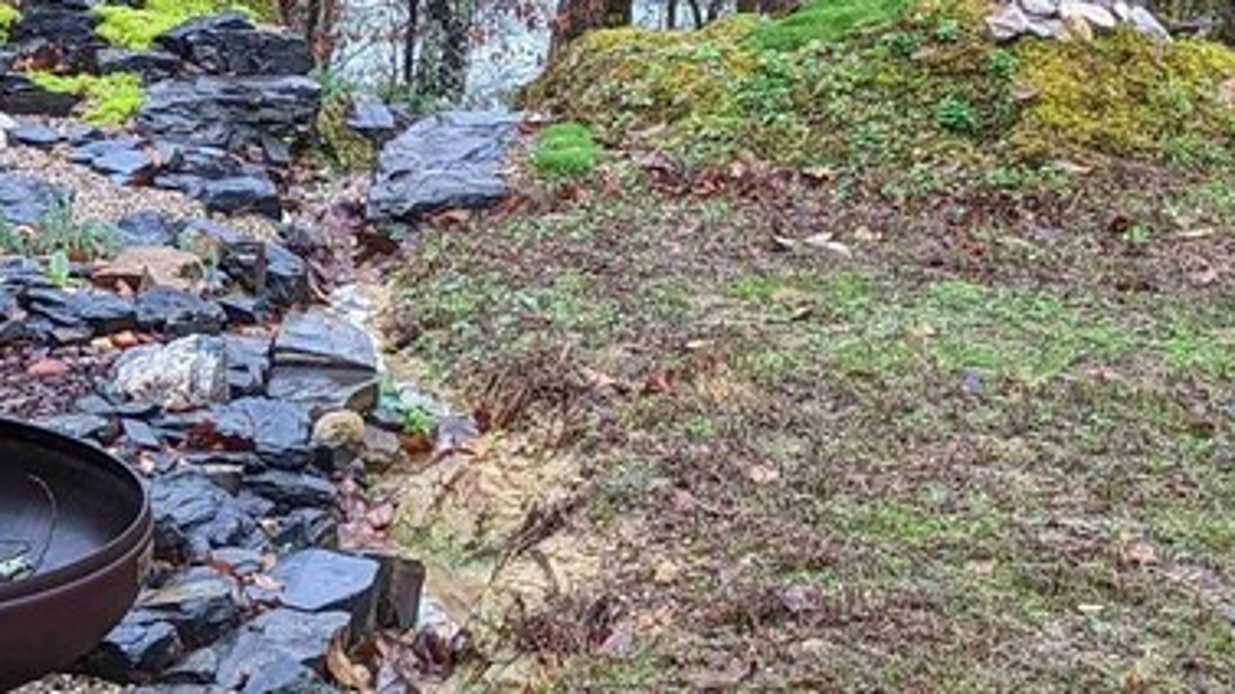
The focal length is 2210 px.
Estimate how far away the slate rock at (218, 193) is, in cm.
615.6
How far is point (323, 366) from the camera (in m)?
4.68
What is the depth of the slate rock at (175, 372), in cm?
446.1
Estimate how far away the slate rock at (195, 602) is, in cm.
352.0
